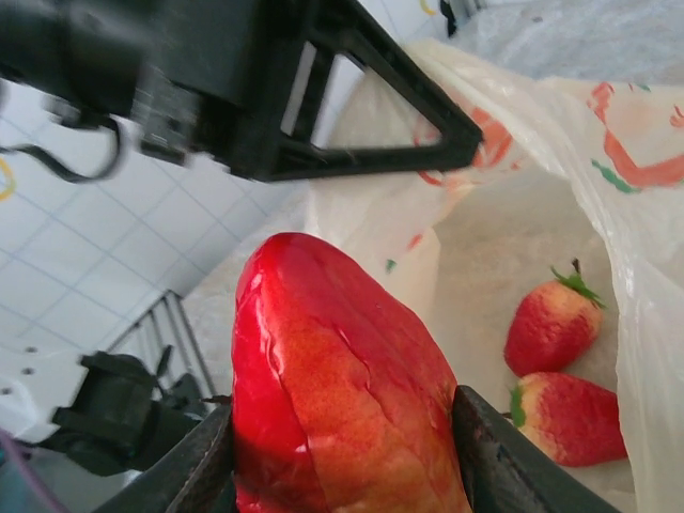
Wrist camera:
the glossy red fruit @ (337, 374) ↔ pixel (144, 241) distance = 648 millimetres
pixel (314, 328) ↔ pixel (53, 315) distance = 694 millimetres
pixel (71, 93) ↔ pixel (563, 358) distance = 299 millimetres
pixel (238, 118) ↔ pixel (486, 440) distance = 105 millimetres
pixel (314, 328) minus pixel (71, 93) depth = -53 millimetres
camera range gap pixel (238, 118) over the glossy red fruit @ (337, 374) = 51 millimetres
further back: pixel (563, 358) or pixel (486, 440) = pixel (563, 358)
